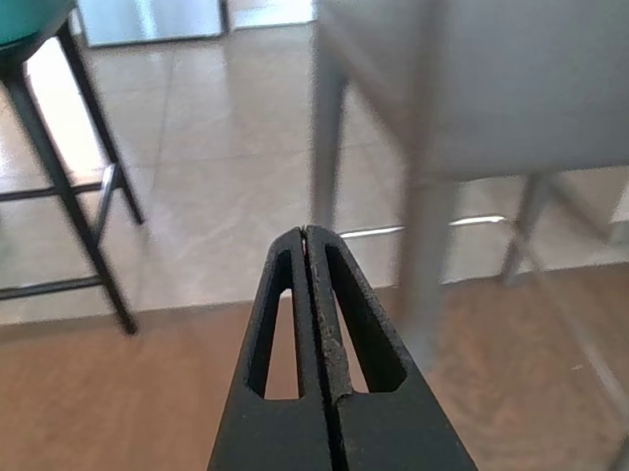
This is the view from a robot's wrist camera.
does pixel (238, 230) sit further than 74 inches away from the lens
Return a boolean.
false
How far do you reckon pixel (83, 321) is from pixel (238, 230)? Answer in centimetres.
41.6 centimetres
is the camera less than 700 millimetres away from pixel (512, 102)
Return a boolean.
true
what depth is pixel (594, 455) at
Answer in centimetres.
80.2 centimetres
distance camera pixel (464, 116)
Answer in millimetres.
377 millimetres
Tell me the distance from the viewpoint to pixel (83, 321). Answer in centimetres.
99.8 centimetres
